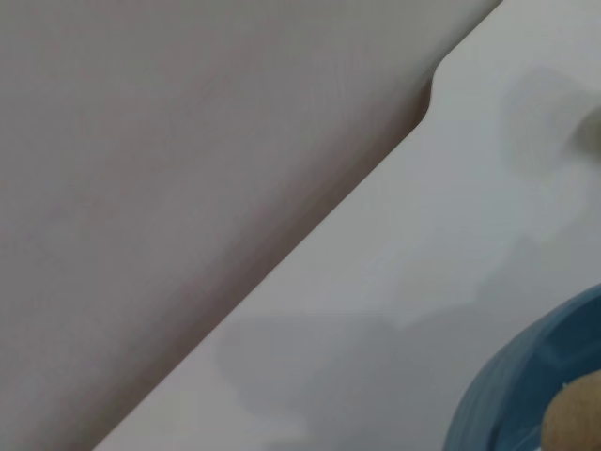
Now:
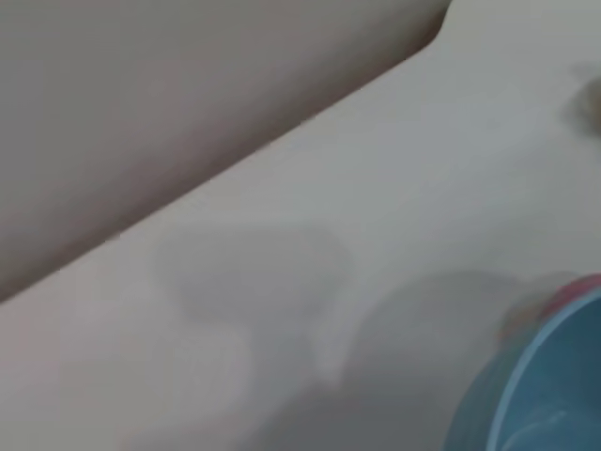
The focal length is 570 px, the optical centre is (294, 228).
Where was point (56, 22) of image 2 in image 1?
[90, 194]
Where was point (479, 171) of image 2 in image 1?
[500, 224]
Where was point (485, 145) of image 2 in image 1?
[498, 197]
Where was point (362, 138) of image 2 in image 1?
[381, 217]
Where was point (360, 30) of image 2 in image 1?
[355, 120]
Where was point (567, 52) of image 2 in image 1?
[554, 91]
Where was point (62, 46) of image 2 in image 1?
[98, 212]
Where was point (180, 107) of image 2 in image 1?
[209, 231]
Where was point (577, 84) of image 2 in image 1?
[572, 119]
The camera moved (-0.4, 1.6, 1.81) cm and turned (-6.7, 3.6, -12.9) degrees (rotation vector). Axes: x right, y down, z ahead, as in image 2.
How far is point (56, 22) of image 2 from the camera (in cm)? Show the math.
Same point in image 1: (90, 194)
Lens distortion: small
Corrected for the turn = (90, 194) rotated by (6.7, -3.6, 12.9) degrees = (66, 74)
Parallax in y = 74 - 22 = 52 px
Pixels from centre = 74 - 228 = -154 px
Depth = (focal length * move down - pixels from centre * move ahead) / parallax = (570 * 1.6 - (-154) * 1.81) / 52 = (912 - (-278.74)) / 52 = 1190.74 / 52 = 22.9 cm
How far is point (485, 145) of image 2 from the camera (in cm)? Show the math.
Same point in image 1: (498, 197)
Lens distortion: small
Corrected for the turn = (498, 197) rotated by (6.7, -3.6, 12.9) degrees = (469, 173)
Parallax in y = 173 - 145 = 28 px
Pixels from centre = 173 - 228 = -55 px
Depth = (focal length * move down - pixels from centre * move ahead) / parallax = (570 * 1.6 - (-55) * 1.81) / 28 = (912 - (-99.55)) / 28 = 1011.55 / 28 = 36.1 cm
